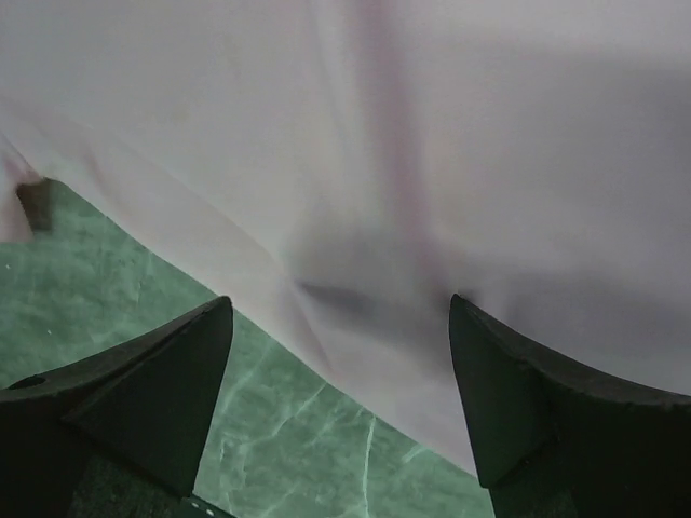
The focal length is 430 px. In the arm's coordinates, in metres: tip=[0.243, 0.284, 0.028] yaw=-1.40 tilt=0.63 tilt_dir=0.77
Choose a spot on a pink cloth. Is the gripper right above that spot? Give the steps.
Pink cloth: at (349, 162)
Where the gripper would land: (357, 290)
Gap right in the image ≈ -0.003 m
Gap up in the image ≈ 0.049 m
Image right, in the arm's axes = (cos(yaw), sin(yaw)) = (cos(-1.40), sin(-1.40)) = (0.170, -0.985)
Image up, in the arm's axes = (-sin(yaw), cos(yaw)) = (0.985, 0.170)
Move = gap right × image right + gap up × image up = -0.003 × (0.170, -0.985) + 0.049 × (0.985, 0.170) = (0.048, 0.011) m
Target = tip + move = (0.243, 0.284) + (0.048, 0.011) = (0.291, 0.295) m
Length of the move = √(0.048² + 0.011²) = 0.049 m
Lined up (within 0.02 m)? 0.049 ≥ 0.02, so no
